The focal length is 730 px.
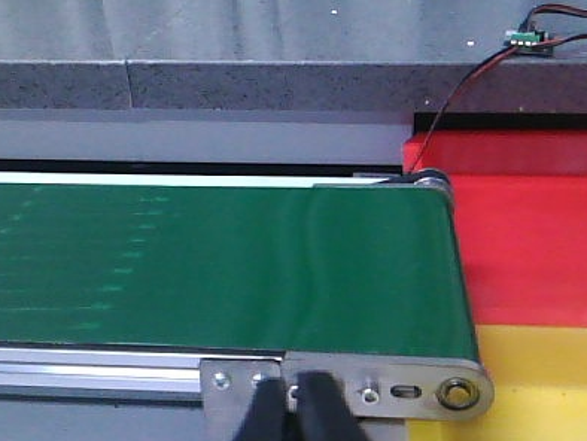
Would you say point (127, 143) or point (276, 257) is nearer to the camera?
point (276, 257)

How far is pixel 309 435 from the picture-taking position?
92 millimetres

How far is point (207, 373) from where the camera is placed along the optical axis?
29.2 cm

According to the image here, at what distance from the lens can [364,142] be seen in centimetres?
59.4

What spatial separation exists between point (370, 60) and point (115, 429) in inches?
12.87

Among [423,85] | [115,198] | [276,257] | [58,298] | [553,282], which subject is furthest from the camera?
[423,85]

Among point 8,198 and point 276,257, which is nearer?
point 276,257

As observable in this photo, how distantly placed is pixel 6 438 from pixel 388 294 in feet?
0.632

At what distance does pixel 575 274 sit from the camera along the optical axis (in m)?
0.452

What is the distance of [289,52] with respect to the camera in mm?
568

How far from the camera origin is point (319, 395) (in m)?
0.103

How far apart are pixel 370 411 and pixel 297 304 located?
0.056 metres

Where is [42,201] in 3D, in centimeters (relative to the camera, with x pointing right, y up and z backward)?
(-14.2, 1.0, -41.5)

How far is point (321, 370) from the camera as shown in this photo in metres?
0.285

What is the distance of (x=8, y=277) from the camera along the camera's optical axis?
0.343m

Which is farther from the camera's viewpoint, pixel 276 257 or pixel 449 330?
pixel 276 257

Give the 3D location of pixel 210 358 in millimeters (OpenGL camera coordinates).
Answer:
(-33, -55, -291)

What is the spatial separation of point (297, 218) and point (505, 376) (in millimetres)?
132

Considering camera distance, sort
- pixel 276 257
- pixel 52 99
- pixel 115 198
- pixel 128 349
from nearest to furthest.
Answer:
1. pixel 128 349
2. pixel 276 257
3. pixel 115 198
4. pixel 52 99

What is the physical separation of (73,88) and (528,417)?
16.63 inches

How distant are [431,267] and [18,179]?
15.63 inches

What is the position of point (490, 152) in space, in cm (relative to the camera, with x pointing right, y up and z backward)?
(15.3, 5.2, -57.2)

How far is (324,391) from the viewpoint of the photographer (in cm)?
10.6
